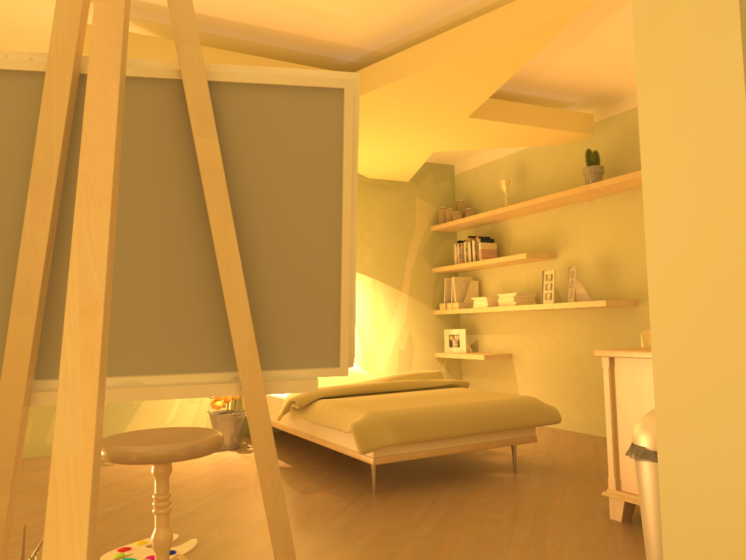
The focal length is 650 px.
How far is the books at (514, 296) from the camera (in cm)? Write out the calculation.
Edge pixels: (499, 294), (535, 296)
Actual size: about 29.8 cm
Size in pixels = sqrt((535 - 499)^2 + (296 - 294)^2) = 36 px
Depth = focal length * actual size / size in pixels = 650 * 29.8 / 36 = 538.1 cm
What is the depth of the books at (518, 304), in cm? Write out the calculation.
Edge pixels: (499, 304), (536, 303)
Actual size: about 30.0 cm
Size in pixels = sqrt((536 - 499)^2 + (304 - 303)^2) = 37 px
Depth = focal length * actual size / size in pixels = 650 * 30.0 / 37 = 527.0 cm
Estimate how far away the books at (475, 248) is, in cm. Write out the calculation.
Edge pixels: (474, 235), (473, 261)
Actual size: about 22.9 cm
Size in pixels = sqrt((474 - 473)^2 + (261 - 235)^2) = 26 px
Depth = focal length * actual size / size in pixels = 650 * 22.9 / 26 = 572.5 cm
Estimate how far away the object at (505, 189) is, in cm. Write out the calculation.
Edge pixels: (510, 178), (505, 206)
Actual size: about 24.4 cm
Size in pixels = sqrt((510 - 505)^2 + (206 - 178)^2) = 28 px
Depth = focal length * actual size / size in pixels = 650 * 24.4 / 28 = 566.4 cm
